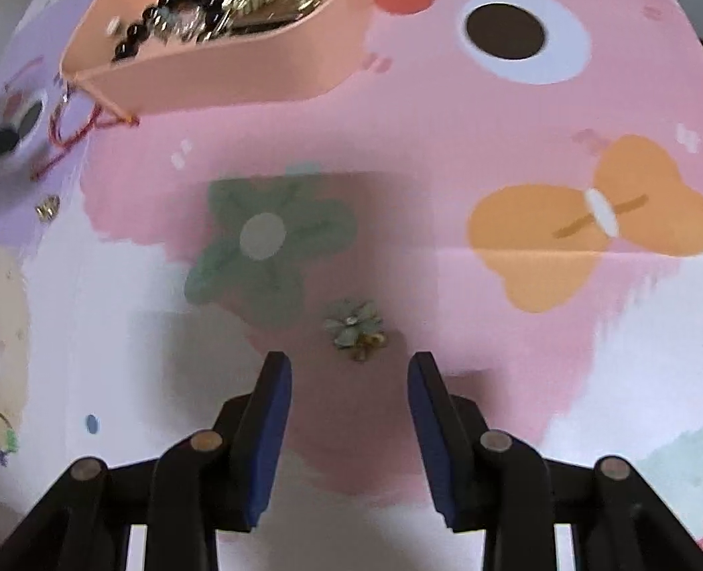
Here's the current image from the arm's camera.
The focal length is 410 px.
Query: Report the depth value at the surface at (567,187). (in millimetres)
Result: 143 mm from the camera.
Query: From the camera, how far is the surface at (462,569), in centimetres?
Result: 12.6 cm from the camera.
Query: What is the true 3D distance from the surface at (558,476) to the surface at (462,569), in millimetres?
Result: Around 88 mm, point to point.
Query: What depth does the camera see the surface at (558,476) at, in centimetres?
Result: Maybe 7.2 cm.
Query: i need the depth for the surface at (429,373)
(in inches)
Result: 4.2 in or so.
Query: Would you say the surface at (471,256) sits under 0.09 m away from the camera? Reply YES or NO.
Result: NO.
